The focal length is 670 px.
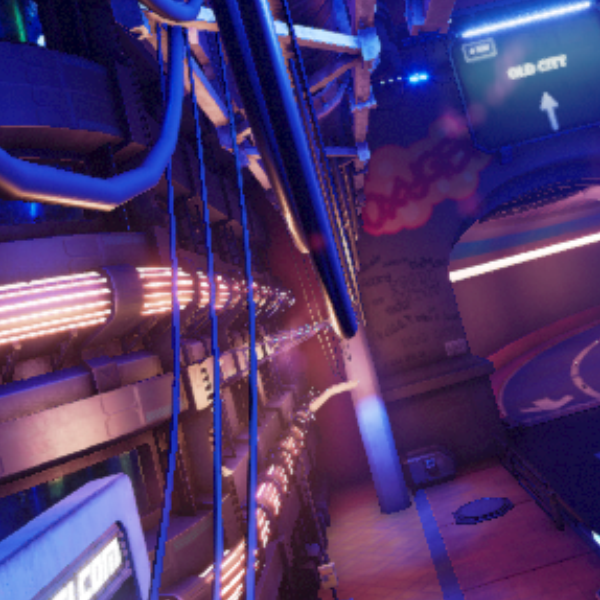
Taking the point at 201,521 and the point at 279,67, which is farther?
the point at 201,521

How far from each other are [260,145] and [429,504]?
2273cm

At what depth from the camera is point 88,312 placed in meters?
9.85

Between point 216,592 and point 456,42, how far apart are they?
30320 millimetres

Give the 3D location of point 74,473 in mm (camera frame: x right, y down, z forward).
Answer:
(-3175, 2431, 10539)

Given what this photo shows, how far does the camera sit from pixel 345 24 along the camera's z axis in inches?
356

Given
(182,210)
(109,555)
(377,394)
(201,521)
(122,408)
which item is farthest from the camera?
(377,394)

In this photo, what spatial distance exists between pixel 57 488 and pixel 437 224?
22.6 metres

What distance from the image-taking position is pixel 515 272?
60231 millimetres

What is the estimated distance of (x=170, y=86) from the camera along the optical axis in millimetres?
5002

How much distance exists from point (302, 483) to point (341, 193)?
1259cm

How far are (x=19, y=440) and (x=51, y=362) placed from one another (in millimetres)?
1217

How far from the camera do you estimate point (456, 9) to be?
104ft

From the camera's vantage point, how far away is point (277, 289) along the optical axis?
2561 cm

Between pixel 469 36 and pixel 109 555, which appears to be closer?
pixel 109 555

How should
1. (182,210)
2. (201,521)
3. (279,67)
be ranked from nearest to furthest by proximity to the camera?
(279,67), (201,521), (182,210)

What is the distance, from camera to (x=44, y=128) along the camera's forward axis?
10.4 meters

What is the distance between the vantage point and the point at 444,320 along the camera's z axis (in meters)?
29.8

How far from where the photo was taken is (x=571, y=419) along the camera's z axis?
32.0 metres

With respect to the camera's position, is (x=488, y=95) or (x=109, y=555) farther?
(x=488, y=95)

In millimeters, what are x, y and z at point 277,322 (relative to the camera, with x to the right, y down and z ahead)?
(-810, 838, 29365)

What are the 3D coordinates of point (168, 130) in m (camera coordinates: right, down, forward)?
(-0.83, -1.12, 4.37)

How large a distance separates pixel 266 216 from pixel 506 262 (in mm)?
34683
